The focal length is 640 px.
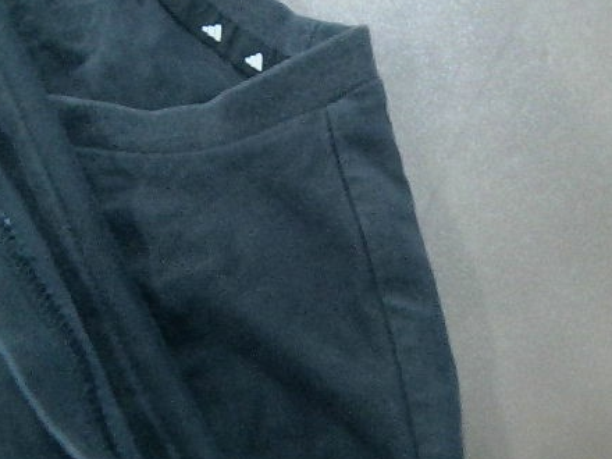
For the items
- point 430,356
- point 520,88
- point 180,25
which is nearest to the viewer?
point 430,356

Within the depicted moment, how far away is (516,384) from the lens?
0.16 m

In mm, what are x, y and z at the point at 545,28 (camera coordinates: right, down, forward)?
(67, -56, 181)

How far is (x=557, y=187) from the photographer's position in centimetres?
16.8

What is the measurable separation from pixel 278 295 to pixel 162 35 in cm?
9.2

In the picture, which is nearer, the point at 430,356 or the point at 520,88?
the point at 430,356

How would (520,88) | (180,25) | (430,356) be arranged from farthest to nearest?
(180,25)
(520,88)
(430,356)

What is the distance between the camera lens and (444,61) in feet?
0.60

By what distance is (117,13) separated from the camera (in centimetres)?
20.7

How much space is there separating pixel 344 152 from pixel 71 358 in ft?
0.29

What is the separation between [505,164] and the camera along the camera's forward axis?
17.3 cm

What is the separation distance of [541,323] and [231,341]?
7.9cm

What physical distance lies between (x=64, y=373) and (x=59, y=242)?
35 millimetres

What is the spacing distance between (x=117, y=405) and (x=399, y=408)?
0.231 feet

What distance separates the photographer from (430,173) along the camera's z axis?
177mm

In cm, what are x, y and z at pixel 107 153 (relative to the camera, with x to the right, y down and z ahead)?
(-5.9, -2.3, 19.3)

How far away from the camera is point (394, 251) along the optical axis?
16.3 centimetres

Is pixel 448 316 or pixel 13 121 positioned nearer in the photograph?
pixel 448 316

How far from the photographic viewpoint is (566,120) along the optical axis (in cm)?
17.3

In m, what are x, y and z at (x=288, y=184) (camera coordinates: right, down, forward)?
(-0.005, -0.012, 0.174)

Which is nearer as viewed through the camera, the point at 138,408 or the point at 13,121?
the point at 138,408

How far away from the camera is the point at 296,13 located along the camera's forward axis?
0.20 metres
